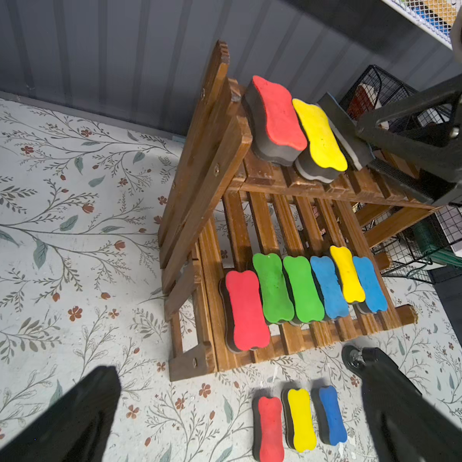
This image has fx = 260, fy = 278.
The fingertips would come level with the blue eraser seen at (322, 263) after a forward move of 0.20 m.
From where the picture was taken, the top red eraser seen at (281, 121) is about 0.19 m away.
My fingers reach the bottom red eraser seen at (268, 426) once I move 0.04 m to the right, 0.28 m down and 0.14 m forward.
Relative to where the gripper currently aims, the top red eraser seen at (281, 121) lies 0.03 m to the right and 0.07 m up.
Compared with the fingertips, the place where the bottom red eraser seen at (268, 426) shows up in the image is lower.
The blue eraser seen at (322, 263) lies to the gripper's right.
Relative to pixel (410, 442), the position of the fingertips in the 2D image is higher.
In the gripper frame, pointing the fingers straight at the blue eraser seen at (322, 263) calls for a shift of 0.10 m to the right and 0.09 m down.
